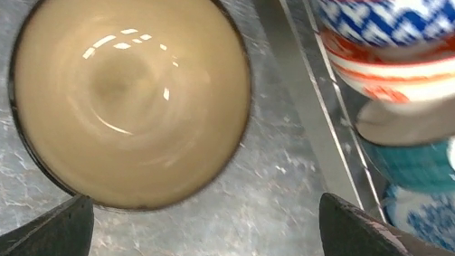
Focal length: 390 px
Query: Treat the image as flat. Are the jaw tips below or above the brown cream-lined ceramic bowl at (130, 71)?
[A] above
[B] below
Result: [B] below
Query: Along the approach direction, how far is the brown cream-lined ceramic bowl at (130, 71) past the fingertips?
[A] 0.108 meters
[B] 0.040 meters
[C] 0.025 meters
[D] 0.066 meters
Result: [A] 0.108 meters
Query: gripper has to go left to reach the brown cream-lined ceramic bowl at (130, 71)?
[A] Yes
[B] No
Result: [A] Yes
